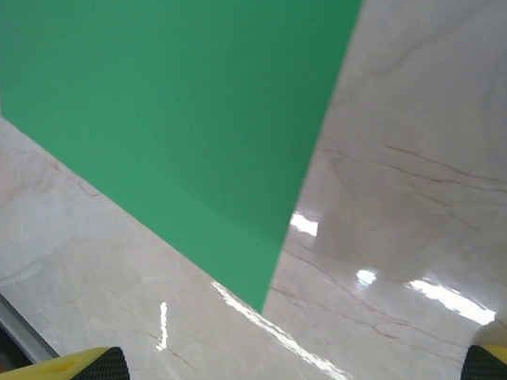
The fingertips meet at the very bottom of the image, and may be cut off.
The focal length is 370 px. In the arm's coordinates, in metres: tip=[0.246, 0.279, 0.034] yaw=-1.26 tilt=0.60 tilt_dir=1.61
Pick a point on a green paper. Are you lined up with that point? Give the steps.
Green paper: pixel (183, 102)
Going straight down, the gripper lands at: (340, 319)
Offset right in the picture ≈ -0.060 m
Offset up in the picture ≈ 0.063 m
Picture right, in the arm's axes = (cos(yaw), sin(yaw)) = (cos(-1.26), sin(-1.26)) = (0.306, -0.952)
Picture up, in the arm's axes = (-sin(yaw), cos(yaw)) = (0.952, 0.306)
Move = offset right × picture right + offset up × picture up = -0.060 × (0.306, -0.952) + 0.063 × (0.952, 0.306) = (0.042, 0.076) m
Target = tip + move = (0.246, 0.279) + (0.042, 0.076) = (0.288, 0.355) m
Distance to move = √(0.042² + 0.076²) = 0.087 m
Lined up (within 0.02 m)? 0.087 ≥ 0.02, so no
